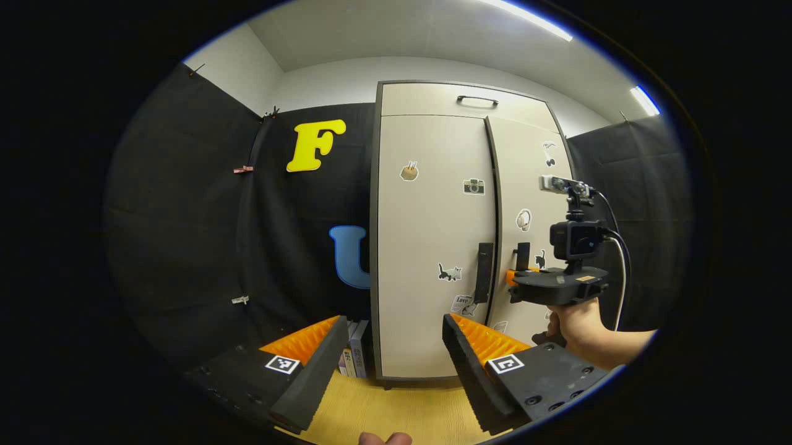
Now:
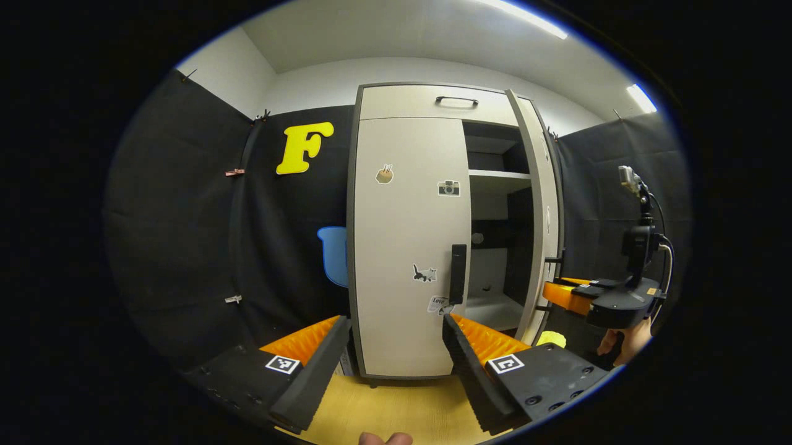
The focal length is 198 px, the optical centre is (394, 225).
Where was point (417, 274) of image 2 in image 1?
[442, 273]
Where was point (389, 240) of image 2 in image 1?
[414, 238]
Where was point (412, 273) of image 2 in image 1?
[437, 272]
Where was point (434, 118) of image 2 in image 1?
[456, 117]
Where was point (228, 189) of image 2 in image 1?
[236, 186]
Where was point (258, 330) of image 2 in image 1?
[264, 332]
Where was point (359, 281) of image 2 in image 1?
[382, 280]
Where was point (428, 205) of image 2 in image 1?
[453, 203]
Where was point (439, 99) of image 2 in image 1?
[460, 98]
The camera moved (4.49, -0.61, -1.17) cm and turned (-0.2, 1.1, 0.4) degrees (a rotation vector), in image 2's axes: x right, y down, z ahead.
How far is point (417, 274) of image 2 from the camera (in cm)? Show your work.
In image 1: (442, 273)
Lens distortion: too large to triangulate
Estimated depth ~ 42.1 cm
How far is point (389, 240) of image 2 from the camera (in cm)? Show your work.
In image 1: (414, 238)
Lens distortion: small
With the camera's turn undone = (414, 238) rotated by (0.2, -1.1, -0.4) degrees = (410, 237)
Parallax in x = 410 - 389 = 21 px
Pixels from centre = 410 - 394 = 16 px
Depth = (focal length * move right - pixels from centre * move ahead) / parallax = (198 * 4.49 - 16 * (-1.17)) / 21 = (889.02 - (-18.72)) / 21 = 907.74 / 21 = 43.2 cm
